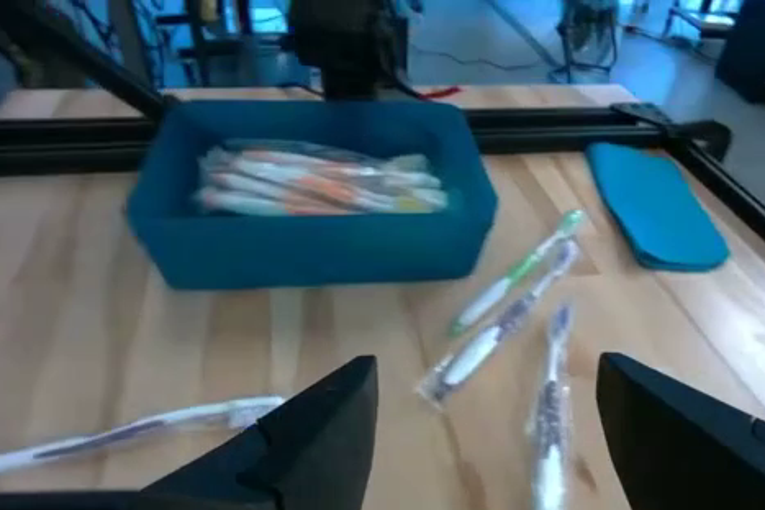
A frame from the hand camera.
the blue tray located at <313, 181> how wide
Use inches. ~9.7 inches
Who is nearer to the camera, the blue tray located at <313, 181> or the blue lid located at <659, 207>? the blue tray
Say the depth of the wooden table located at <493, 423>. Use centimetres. ~32.6 centimetres
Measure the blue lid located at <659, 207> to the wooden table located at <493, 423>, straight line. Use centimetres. ~30.3 centimetres
